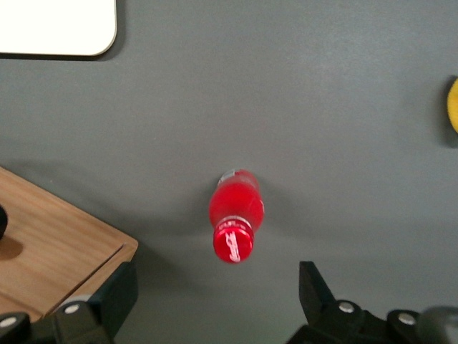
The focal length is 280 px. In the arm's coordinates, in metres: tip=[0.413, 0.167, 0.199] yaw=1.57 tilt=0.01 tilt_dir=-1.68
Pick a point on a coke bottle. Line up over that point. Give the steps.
Coke bottle: pixel (236, 208)
Spot straight below the gripper: (217, 253)
Offset right in the picture ~ 0.013 m
Offset up in the picture ~ 0.017 m
Picture right, in the arm's axes = (cos(yaw), sin(yaw)) = (cos(1.57), sin(1.57)) = (0.001, 1.000)
Picture up, in the arm's axes = (-sin(yaw), cos(yaw)) = (-1.000, 0.001)
Move = offset right * picture right + offset up * picture up = 0.013 * (0.001, 1.000) + 0.017 * (-1.000, 0.001) = (-0.017, 0.013) m
New position = tip + move = (0.413, 0.167) + (-0.017, 0.013) = (0.396, 0.180) m
Distance to move = sqrt((-0.017)**2 + 0.013**2) = 0.021 m
Already lined up (within 0.02 m)? 0.021 >= 0.02, so no
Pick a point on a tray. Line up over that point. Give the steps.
Tray: pixel (57, 29)
Spot straight below the gripper: (217, 253)
Offset right in the picture ~ -0.203 m
Offset up in the picture ~ 0.210 m
Picture right, in the arm's axes = (cos(yaw), sin(yaw)) = (cos(1.57), sin(1.57)) = (0.001, 1.000)
Picture up, in the arm's axes = (-sin(yaw), cos(yaw)) = (-1.000, 0.001)
Move = offset right * picture right + offset up * picture up = -0.203 * (0.001, 1.000) + 0.210 * (-1.000, 0.001) = (-0.210, -0.203) m
New position = tip + move = (0.413, 0.167) + (-0.210, -0.203) = (0.203, -0.036) m
Distance to move = sqrt((-0.210)**2 + (-0.203)**2) = 0.292 m
Already lined up (within 0.02 m)? 0.292 >= 0.02, so no
